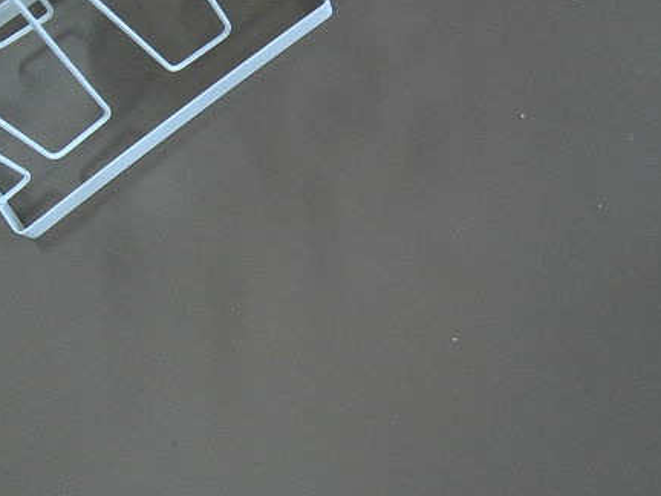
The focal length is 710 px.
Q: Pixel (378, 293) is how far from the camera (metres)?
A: About 0.395 m.
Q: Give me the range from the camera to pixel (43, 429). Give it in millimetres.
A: 407 mm, roughly.
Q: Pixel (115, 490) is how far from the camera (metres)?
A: About 0.395 m.
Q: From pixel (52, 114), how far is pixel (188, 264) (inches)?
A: ~5.1 in
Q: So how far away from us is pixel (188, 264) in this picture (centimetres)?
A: Somewhere near 41.3 cm.
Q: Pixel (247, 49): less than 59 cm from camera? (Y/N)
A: Y
